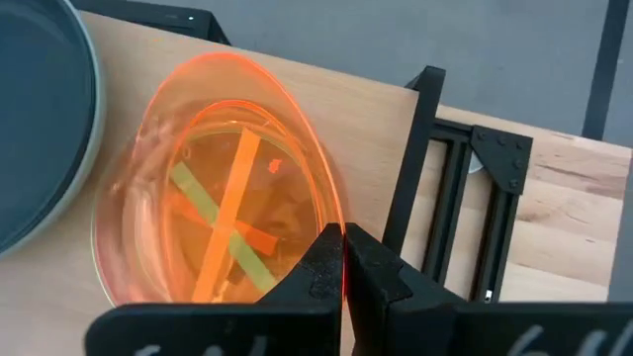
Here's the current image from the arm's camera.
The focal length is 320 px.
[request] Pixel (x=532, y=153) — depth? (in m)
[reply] About 0.350 metres from the camera.
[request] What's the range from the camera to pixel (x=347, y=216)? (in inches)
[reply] Looks like 7.9 inches.
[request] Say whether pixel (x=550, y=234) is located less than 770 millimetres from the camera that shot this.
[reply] yes
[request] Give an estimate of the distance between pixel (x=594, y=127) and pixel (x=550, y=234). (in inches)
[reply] Best guess: 49.8 inches.
